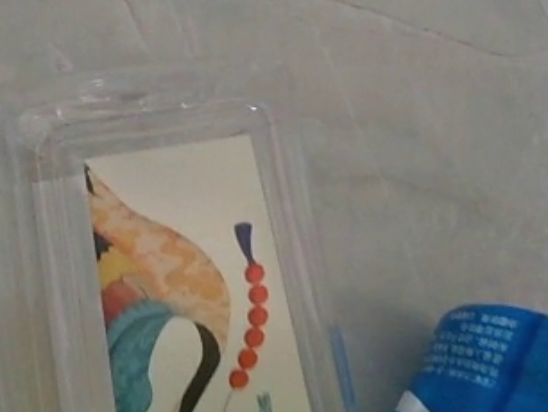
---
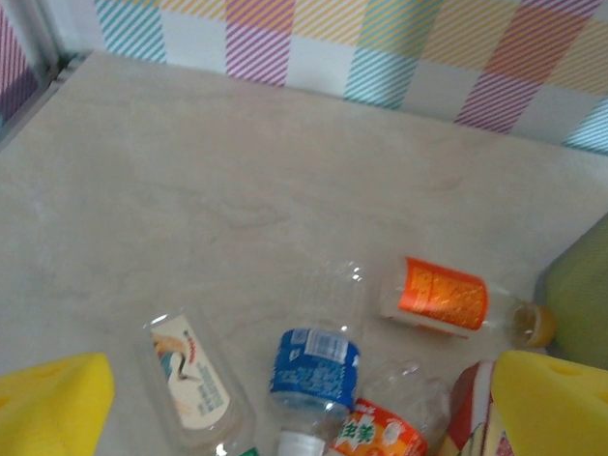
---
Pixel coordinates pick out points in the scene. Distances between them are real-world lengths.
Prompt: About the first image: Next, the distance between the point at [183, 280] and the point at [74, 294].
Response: 15 mm

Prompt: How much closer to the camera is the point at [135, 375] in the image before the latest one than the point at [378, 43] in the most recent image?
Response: 403 mm

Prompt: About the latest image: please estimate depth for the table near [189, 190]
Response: 417 mm

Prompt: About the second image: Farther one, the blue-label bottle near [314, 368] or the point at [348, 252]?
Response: the point at [348, 252]

